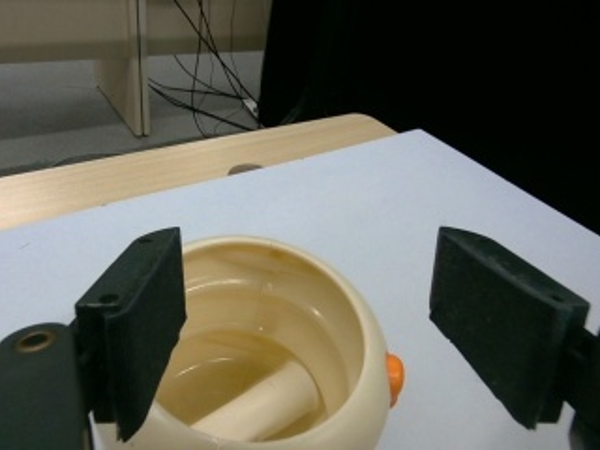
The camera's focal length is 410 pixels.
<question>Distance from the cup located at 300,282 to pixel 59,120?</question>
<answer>75.3 in</answer>
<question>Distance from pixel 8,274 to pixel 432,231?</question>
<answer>13.0 in</answer>
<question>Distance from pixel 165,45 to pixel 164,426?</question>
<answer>68.1 in</answer>
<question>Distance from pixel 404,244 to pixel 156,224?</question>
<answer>8.1 in</answer>
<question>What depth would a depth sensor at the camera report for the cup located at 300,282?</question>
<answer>6.8 in</answer>
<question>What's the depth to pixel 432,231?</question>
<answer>14.8 in</answer>
